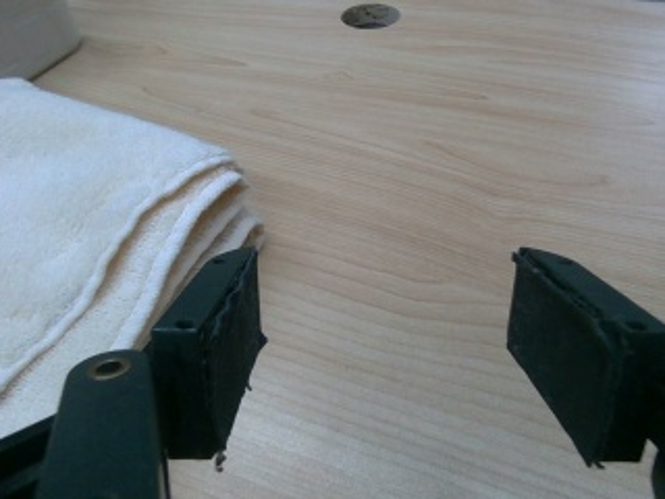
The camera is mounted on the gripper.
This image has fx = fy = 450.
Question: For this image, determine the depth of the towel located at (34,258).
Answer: Roughly 16.4 cm.

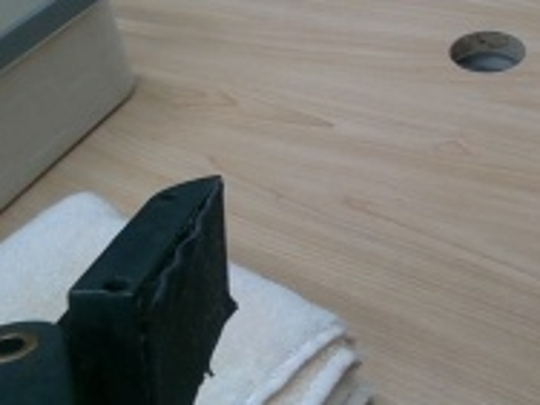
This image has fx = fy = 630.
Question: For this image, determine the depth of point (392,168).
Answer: Roughly 33.4 cm.

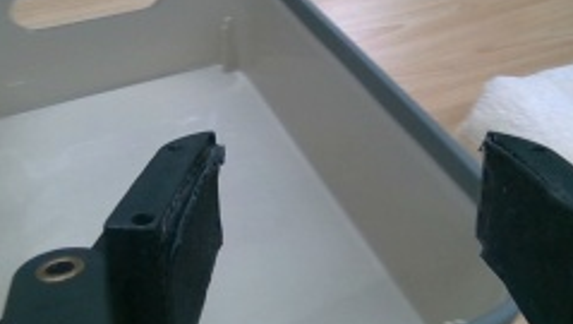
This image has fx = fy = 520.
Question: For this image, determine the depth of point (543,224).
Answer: Roughly 8.0 cm.

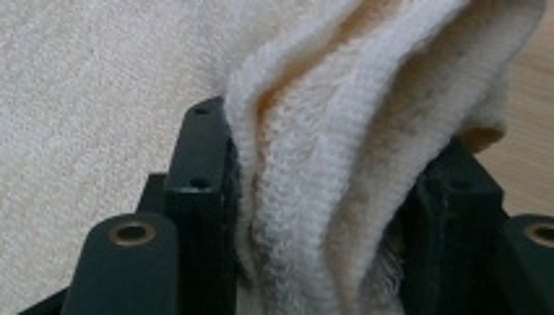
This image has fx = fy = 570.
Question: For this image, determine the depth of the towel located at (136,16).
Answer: Roughly 10.1 cm.

